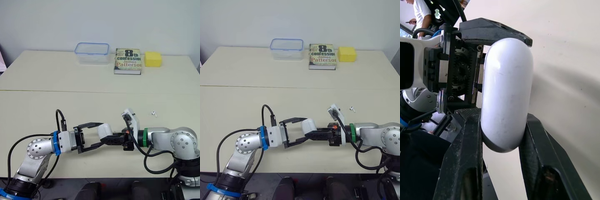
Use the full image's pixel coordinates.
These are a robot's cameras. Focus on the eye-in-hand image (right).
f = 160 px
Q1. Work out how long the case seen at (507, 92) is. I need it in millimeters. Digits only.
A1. 50

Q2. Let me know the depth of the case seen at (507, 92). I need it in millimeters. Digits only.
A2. 65

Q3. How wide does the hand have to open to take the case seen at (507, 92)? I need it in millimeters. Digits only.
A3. 21

